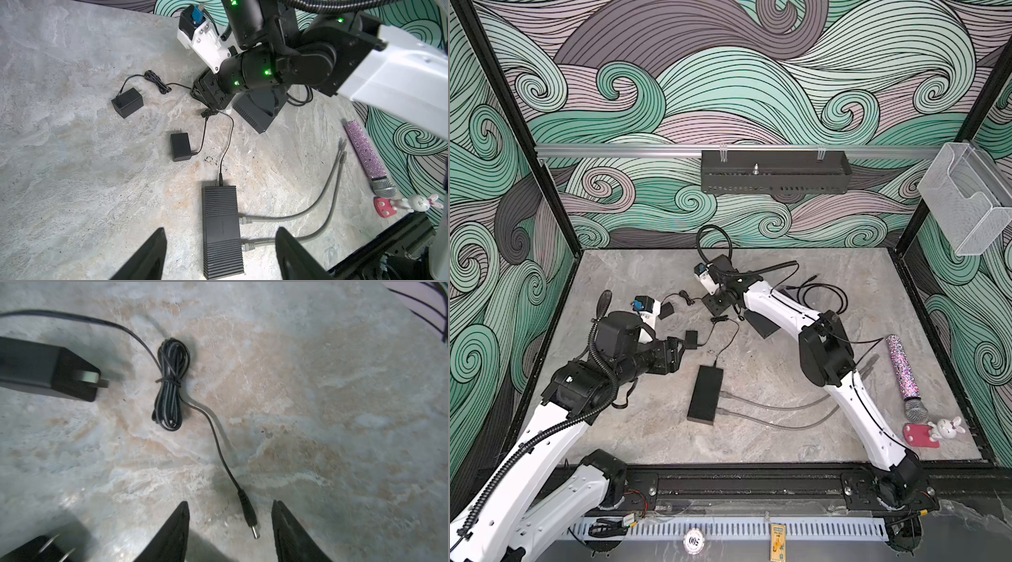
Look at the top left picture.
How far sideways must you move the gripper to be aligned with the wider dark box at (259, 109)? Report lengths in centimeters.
Right: 10.8 cm.
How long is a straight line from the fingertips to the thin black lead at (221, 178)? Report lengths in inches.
9.3 in.
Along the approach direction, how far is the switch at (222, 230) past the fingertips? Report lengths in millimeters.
127 mm.
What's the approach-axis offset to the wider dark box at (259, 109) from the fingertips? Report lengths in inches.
13.8 in.
